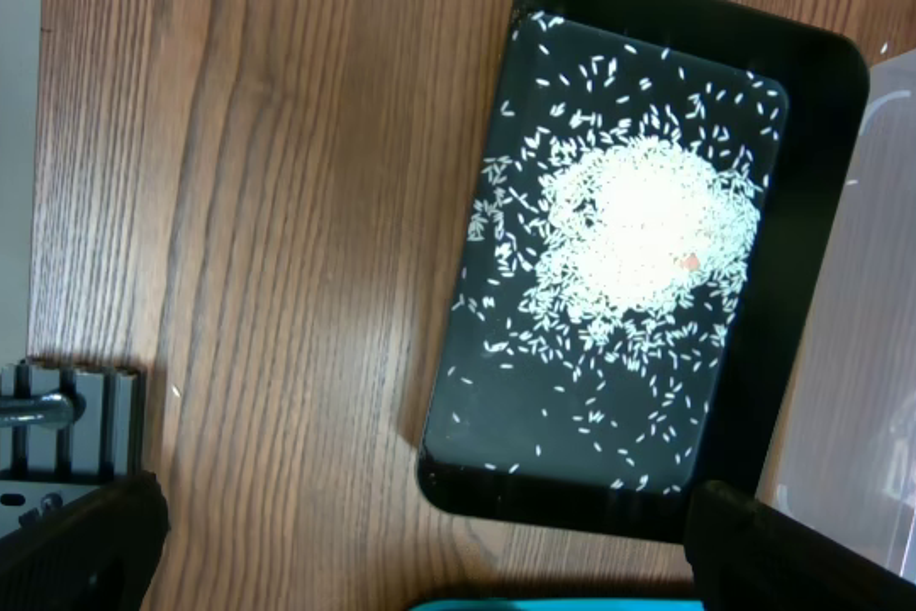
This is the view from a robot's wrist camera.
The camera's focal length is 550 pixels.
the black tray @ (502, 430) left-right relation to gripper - Right
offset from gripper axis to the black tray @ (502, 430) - Right 4.3 cm / down 12.8 cm
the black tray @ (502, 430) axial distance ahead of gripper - 17.9 cm
